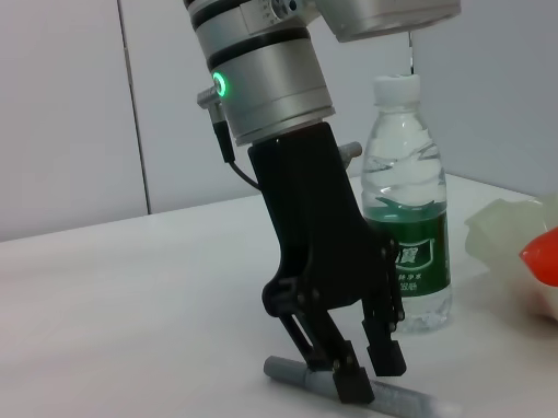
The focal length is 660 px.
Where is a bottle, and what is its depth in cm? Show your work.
Position in the image: (405, 193)
Edge pixels: (397, 75), (411, 331)
Apparent size = √((411 - 397)² + (331 - 75)²) = 256 px
Physical size ≈ 18.0 cm
Depth = focal length × physical size / apparent size = 660 × 18.0 / 256 = 46.4 cm
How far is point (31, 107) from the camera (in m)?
0.810
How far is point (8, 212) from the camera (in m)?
0.813
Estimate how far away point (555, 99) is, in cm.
75.8
